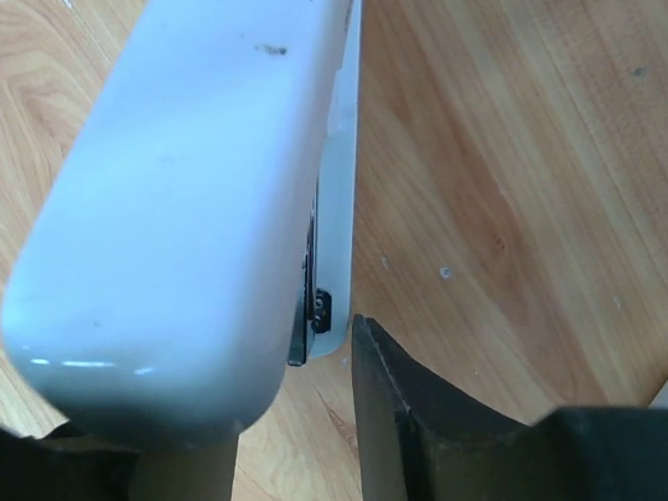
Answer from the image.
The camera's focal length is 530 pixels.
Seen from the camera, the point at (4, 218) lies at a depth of 16 cm.
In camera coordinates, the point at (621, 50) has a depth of 13 cm.
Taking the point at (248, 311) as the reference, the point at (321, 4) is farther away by 3 cm.
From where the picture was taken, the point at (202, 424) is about 5 cm away.
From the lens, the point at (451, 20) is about 13 cm away.
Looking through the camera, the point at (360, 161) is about 14 cm away.
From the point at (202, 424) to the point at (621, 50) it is 13 cm.
